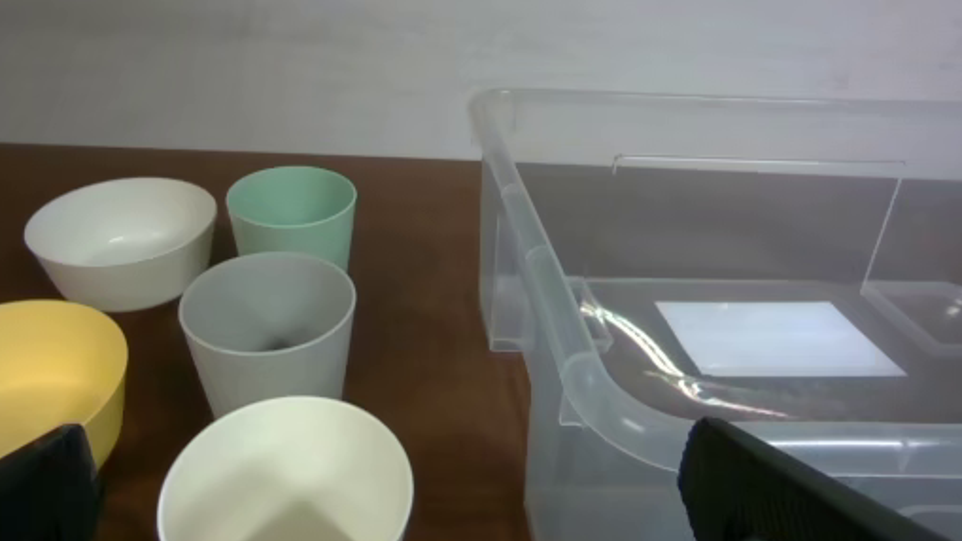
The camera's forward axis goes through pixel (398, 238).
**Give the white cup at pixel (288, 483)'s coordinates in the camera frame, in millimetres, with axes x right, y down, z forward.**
-42, 93, 232

